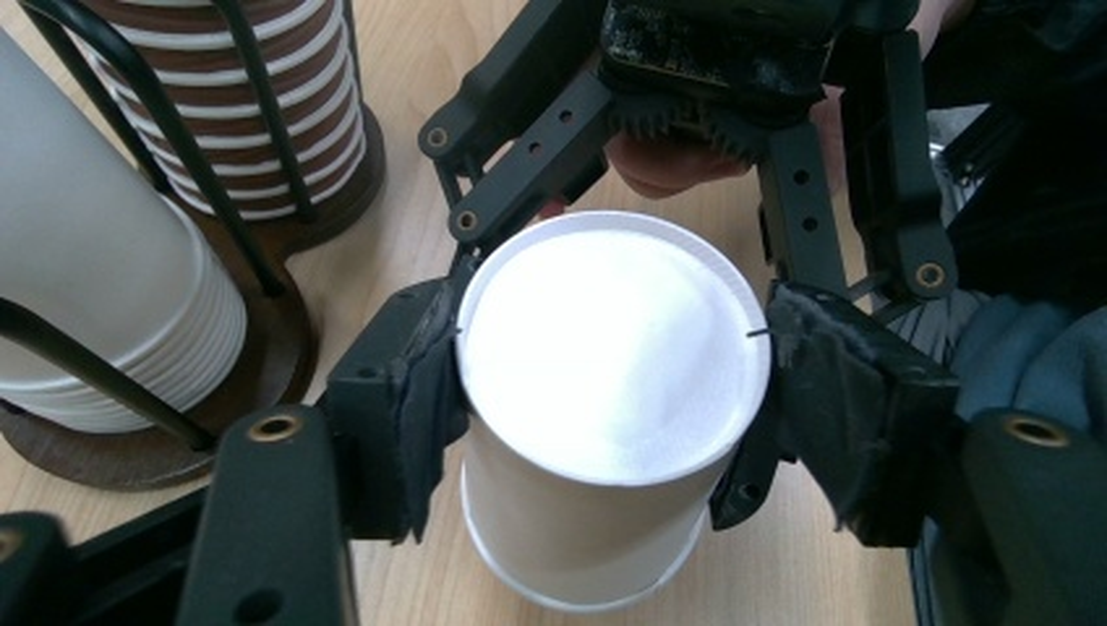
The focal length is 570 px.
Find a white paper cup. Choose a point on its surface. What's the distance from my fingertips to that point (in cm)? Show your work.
Where the fingertips would meet: pixel (601, 350), depth ≈ 11.4 cm
White paper cup: pixel (612, 361), depth ≈ 9.4 cm
Ahead = object depth - fingertip depth = 9.4 - 11.4 = -2.0 cm
Right of the fingertips ≈ 0.0 cm
Down from the fingertips ≈ 0.1 cm
Total distance = sqrt(ahead^2 + right^2 + down^2) = sqrt((-2.0)^2 + 0.0^2 + 0.1^2) = 2.0 cm
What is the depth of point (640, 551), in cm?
10.6
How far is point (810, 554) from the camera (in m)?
0.225
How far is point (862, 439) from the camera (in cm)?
7.5
